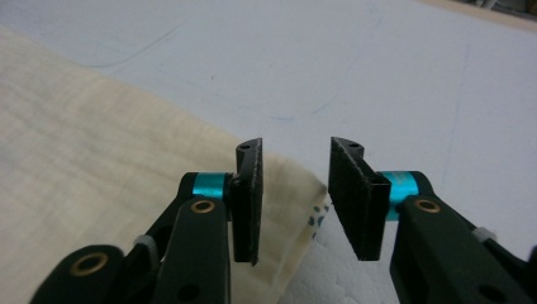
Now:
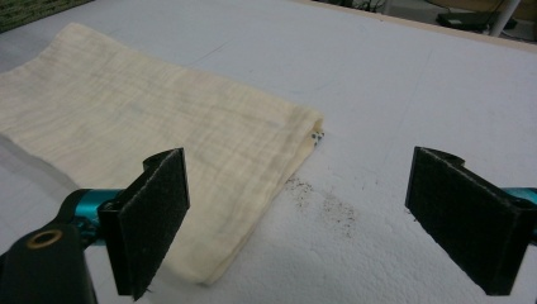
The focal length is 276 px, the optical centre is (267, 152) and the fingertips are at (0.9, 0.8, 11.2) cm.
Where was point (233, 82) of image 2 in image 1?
[177, 113]
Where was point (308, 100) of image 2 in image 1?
[300, 134]
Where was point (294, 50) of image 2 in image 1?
[278, 42]
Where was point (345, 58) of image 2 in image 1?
[351, 58]
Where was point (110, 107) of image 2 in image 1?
out of view
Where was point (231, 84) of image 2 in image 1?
[173, 116]
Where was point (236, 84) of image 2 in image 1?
[181, 117]
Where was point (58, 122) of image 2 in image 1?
out of view
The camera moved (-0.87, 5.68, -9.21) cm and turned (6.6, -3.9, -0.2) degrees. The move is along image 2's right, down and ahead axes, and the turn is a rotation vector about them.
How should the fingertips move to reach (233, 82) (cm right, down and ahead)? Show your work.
Match in image 1: (177, 113)
Lens distortion: small
Without the rotation = (177, 113) rotated by (-6.6, 3.9, 0.2) degrees = (198, 145)
Parallax in y = 145 − 82 = 63 px
Pixels from centre = 145 − 152 = -7 px
Depth = (focal length × move down − pixels from centre × move ahead) ÷ parallax = (276 × 5.68 − (-7) × (-9.21)) ÷ 63 = (1567.68 − 64.47) ÷ 63 = 1503.21 ÷ 63 = 23.9 cm
Right of the camera = (x − centre x) × depth ÷ focal length = (233 − 267) × 23.9 ÷ 276 = -2.9 cm
Down from the camera = (y − centre y) × depth ÷ focal length = (82 − 152) × 23.9 ÷ 276 = -6.1 cm
Offset = (right, down, depth) − fingertips = (-2.9, -6.1, 23.9) − (0.9, 0.8, 11.2) = (-3.8, -6.9, 12.7) cm
Would closing now pinch that exact spot? no
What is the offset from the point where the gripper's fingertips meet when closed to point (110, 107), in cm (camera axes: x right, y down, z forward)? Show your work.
Match in image 1: out of view, so can't triangulate
Depth ≈ 23.9 cm
Right of the camera = (x − centre x) × depth ÷ focal length = (110 − 267) × 23.9 ÷ 276 = -13.6 cm
Down from the camera = (y − centre y) × depth ÷ focal length = (107 − 152) × 23.9 ÷ 276 = -3.9 cm
Offset = (right, down, depth) − fingertips = (-13.6, -3.9, 23.9) − (0.9, 0.8, 11.2) = (-14.5, -4.7, 12.7) cm
Would closing now pinch that exact spot? no
